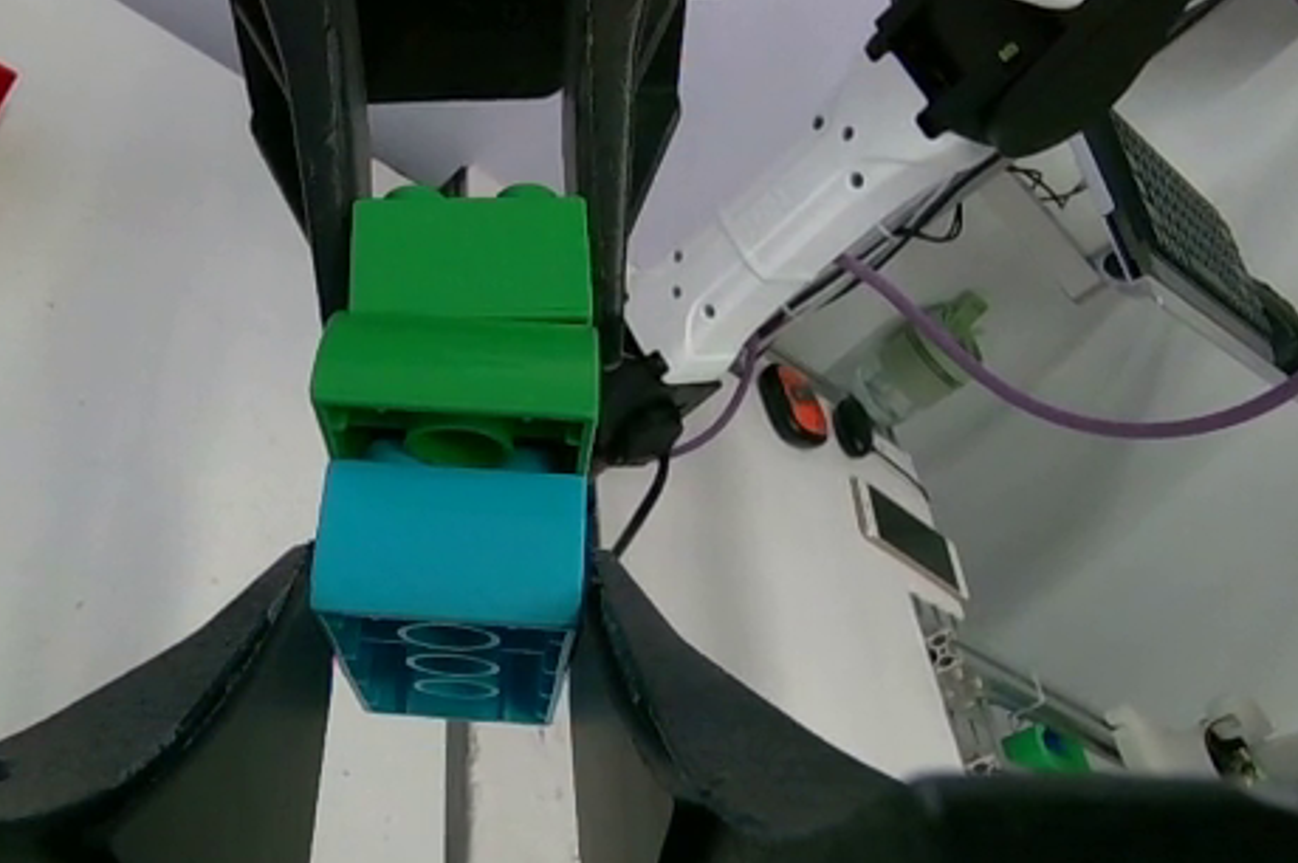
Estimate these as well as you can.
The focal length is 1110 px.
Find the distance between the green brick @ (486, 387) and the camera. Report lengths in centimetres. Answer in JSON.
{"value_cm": 12.6}
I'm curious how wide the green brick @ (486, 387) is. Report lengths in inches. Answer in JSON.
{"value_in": 0.7}
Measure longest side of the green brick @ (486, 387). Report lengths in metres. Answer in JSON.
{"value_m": 0.032}
